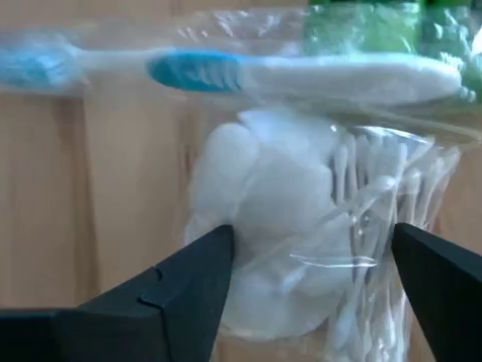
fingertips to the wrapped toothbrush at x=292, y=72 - 52 mm
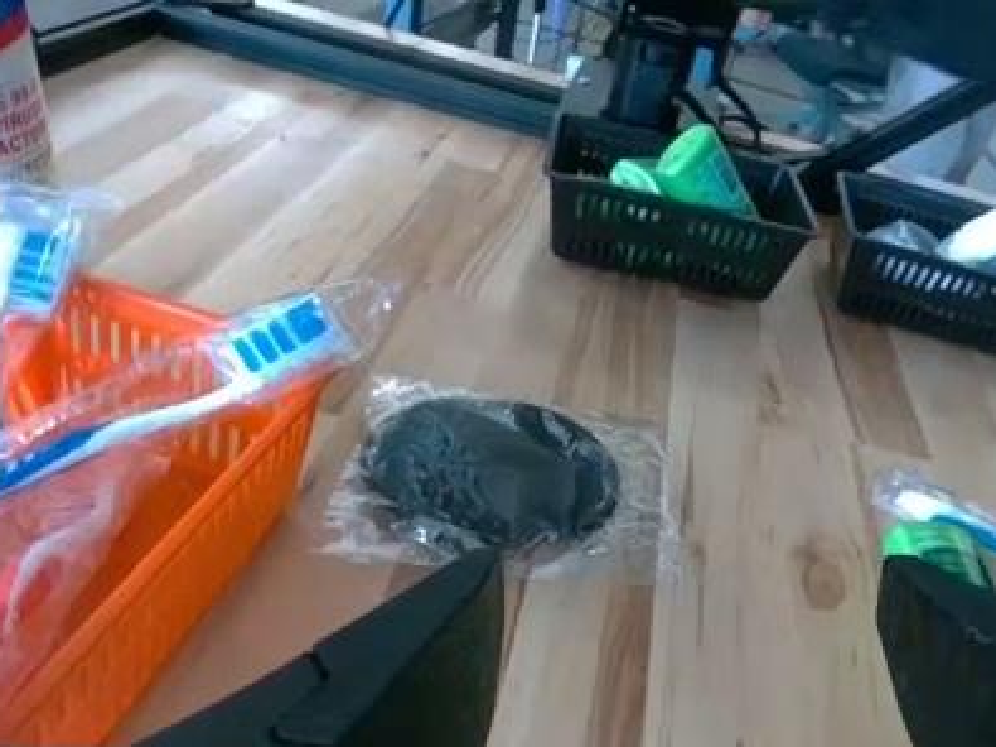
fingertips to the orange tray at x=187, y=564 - 156 mm
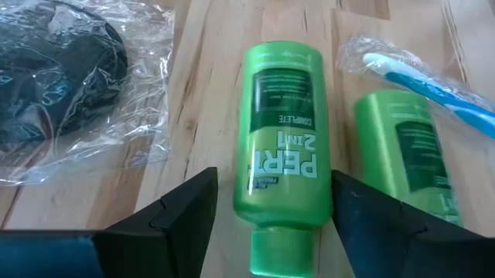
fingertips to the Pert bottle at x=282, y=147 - 21 mm
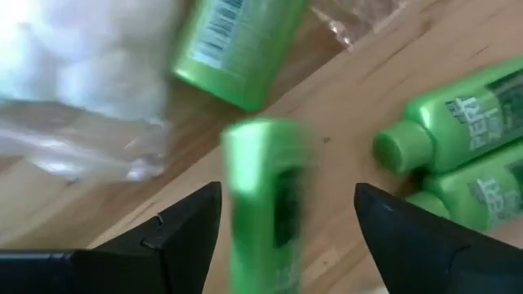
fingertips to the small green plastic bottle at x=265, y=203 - 15 mm
